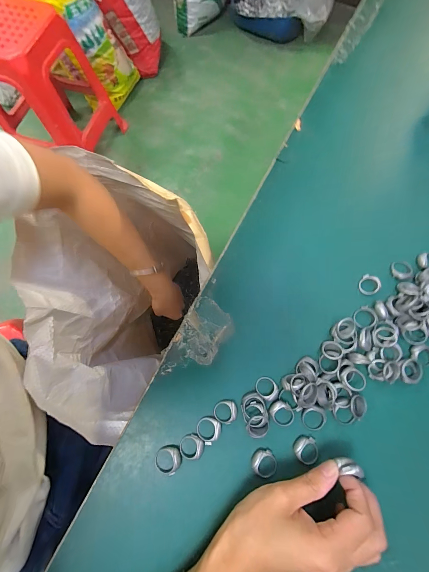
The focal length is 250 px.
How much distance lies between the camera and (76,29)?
41.81 inches

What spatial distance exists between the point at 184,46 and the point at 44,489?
6.740ft

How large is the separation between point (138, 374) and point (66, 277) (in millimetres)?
203

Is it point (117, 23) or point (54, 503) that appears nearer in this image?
point (54, 503)

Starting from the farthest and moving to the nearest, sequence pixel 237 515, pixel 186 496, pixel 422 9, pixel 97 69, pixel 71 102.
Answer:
1. pixel 71 102
2. pixel 97 69
3. pixel 422 9
4. pixel 186 496
5. pixel 237 515

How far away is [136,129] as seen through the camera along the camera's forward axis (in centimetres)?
137.4

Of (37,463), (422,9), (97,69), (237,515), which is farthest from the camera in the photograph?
(97,69)

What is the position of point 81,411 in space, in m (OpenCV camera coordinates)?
(-0.184, 0.174, 0.353)

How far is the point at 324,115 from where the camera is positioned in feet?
1.236

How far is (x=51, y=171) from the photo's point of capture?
0.953 ft

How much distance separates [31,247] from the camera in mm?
378

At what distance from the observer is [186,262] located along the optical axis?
100.7 centimetres

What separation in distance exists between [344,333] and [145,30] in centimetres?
175.6

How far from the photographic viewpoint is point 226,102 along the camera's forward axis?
140.0 centimetres

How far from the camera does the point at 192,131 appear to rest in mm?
1351

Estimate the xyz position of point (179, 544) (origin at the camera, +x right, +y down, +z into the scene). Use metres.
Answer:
(-0.031, 0.227, 0.223)

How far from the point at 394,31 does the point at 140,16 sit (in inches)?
54.73

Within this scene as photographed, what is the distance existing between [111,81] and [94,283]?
1.278 m

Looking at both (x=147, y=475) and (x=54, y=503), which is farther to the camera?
(x=54, y=503)

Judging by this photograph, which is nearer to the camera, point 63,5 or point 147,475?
point 147,475

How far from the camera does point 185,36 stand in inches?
59.45

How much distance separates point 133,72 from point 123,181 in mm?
1313

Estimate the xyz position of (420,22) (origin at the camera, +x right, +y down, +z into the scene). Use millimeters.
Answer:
(336, -432, 417)
